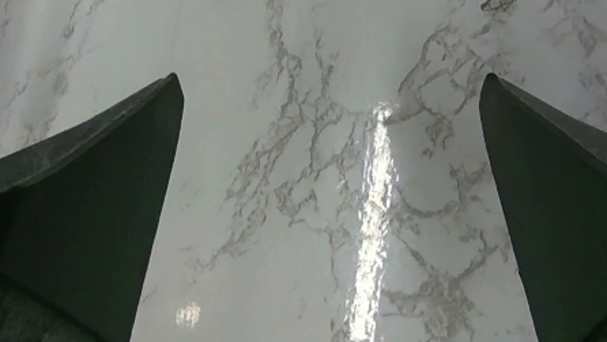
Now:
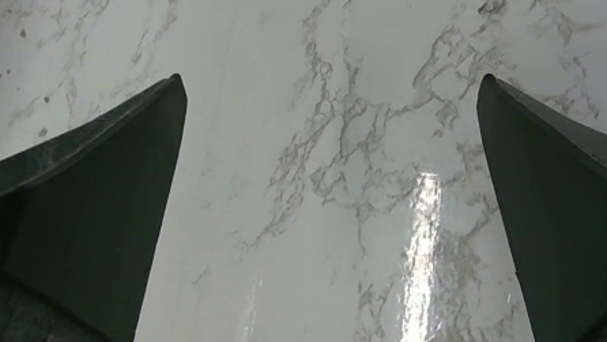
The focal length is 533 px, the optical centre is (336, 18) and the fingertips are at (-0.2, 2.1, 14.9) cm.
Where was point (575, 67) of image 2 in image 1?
[597, 86]
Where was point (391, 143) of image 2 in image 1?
[371, 160]
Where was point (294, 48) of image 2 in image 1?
[256, 35]
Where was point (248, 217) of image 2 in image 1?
[202, 232]
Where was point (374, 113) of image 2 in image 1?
[351, 123]
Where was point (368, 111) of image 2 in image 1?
[344, 119]
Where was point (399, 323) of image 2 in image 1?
out of view
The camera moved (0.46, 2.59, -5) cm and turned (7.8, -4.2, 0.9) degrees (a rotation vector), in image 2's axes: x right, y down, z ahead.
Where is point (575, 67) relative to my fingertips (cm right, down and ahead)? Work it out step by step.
Match in image 1: (597, 86)
Lens distortion: small
With the camera's turn undone = (597, 86) rotated by (-7.8, 4.2, -0.9) degrees = (657, 161)
Parallax in y = 161 - 67 = 94 px
Pixels from centre = 161 - 18 = 143 px
Depth = (focal length * move down - pixels from centre * move ahead) / parallax = (533 * 2.59 - 143 * (-5)) / 94 = (1380.47 - (-715)) / 94 = 2095.47 / 94 = 22.3 cm
Right of the camera = (x - centre x) * depth / focal length = (575 - 336) * 22.3 / 533 = 10.0 cm
Down from the camera = (y - centre y) * depth / focal length = (67 - 18) * 22.3 / 533 = 2.1 cm
Offset = (right, down, depth) - fingertips = (10.0, 2.1, 22.3) - (-0.2, 2.1, 14.9) = (10.2, 0.0, 7.4) cm
Between the fingers? no
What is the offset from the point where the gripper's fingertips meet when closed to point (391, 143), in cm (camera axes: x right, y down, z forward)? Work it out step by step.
Match in image 1: (371, 160)
Lens distortion: small
With the camera's turn undone = (371, 160) rotated by (-7.8, 4.2, -0.9) degrees = (416, 242)
Parallax in y = 242 - 143 = 99 px
Pixels from centre = 242 - 18 = 224 px
Depth = (focal length * move down - pixels from centre * move ahead) / parallax = (533 * 2.59 - 224 * (-5)) / 99 = (1380.47 - (-1120)) / 99 = 2500.47 / 99 = 25.3 cm
Right of the camera = (x - centre x) * depth / focal length = (391 - 336) * 25.3 / 533 = 2.6 cm
Down from the camera = (y - centre y) * depth / focal length = (143 - 18) * 25.3 / 533 = 5.9 cm
Offset = (right, down, depth) - fingertips = (2.6, 5.9, 25.3) - (-0.2, 2.1, 14.9) = (2.8, 3.8, 10.4) cm
Between the fingers? no
